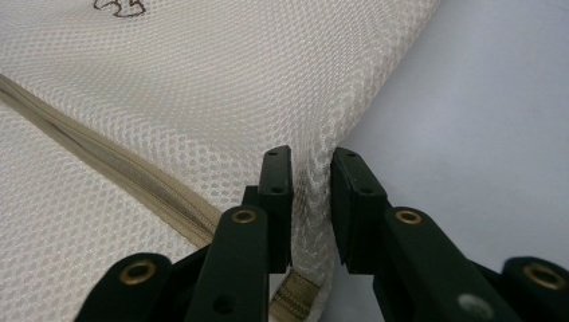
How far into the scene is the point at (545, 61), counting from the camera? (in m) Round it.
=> Approx. 0.14 metres
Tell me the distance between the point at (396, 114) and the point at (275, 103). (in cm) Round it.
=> Approx. 6 centimetres
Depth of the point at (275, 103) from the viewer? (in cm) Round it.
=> Approx. 14 centimetres
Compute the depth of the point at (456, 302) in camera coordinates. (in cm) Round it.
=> Approx. 5 centimetres
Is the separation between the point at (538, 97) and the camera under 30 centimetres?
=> Yes
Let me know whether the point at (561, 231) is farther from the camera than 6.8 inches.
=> No
